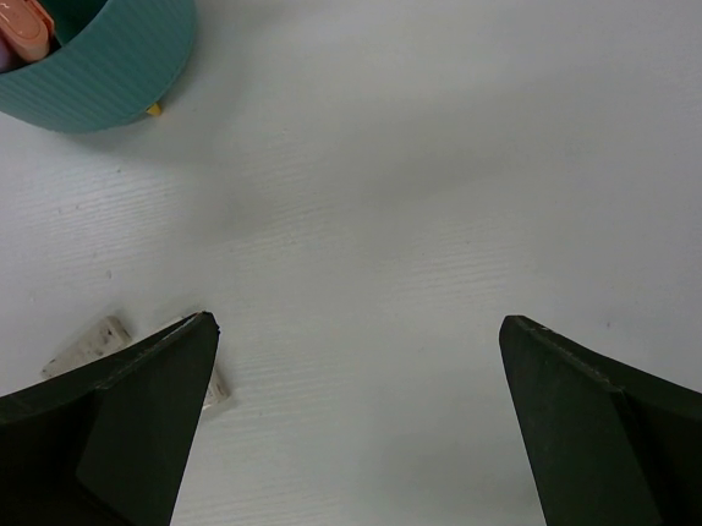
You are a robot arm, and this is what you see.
Could you estimate how far pixel (697, 322) is from the camera? 27.1 centimetres
Judge whether pixel (329, 275) lies more than 70 centimetres away from the camera. no
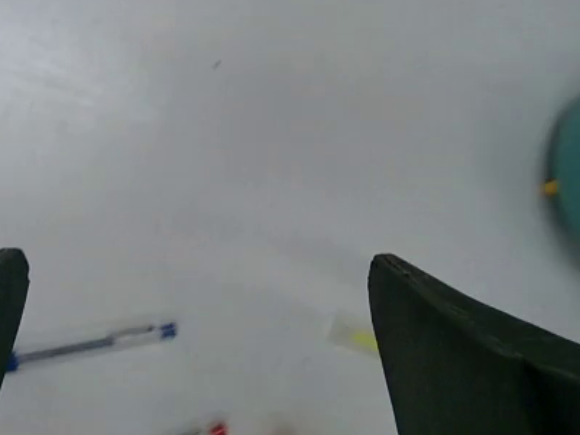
Could you estimate how far pixel (574, 385) is from the camera? 7.1 centimetres
Judge whether pixel (12, 393) lies more than 10 centimetres away from the camera. yes
